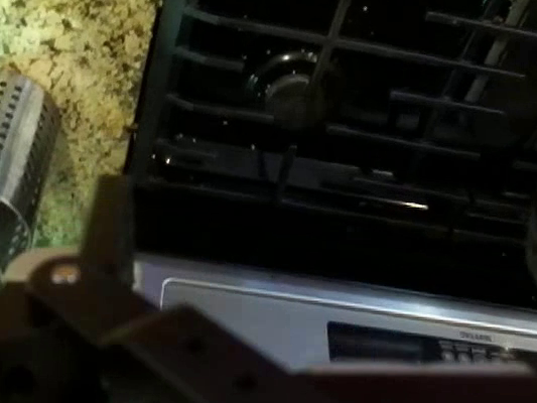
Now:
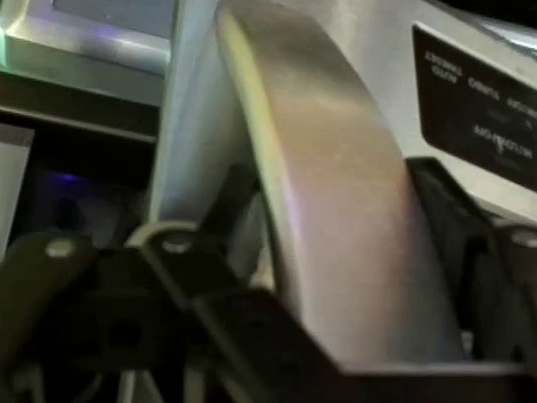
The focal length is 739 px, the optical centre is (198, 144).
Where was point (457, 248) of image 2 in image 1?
on the gripper
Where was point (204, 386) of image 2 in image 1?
on the gripper
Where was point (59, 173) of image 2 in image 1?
out of view
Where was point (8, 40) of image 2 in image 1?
out of view
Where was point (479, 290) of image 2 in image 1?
on the gripper
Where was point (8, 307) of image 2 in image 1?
on the gripper
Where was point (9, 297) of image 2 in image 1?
on the gripper
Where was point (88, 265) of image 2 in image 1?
on the gripper
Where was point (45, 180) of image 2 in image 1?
out of view
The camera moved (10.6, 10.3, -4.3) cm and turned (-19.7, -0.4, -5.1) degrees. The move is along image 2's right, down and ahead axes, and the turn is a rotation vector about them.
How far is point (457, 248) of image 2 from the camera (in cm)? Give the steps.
In image 1: it moves with the camera, so can't triangulate
Estimated depth ≈ 14.2 cm
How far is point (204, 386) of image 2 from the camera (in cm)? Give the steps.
In image 1: it moves with the camera, so can't triangulate
Estimated depth ≈ 10.2 cm
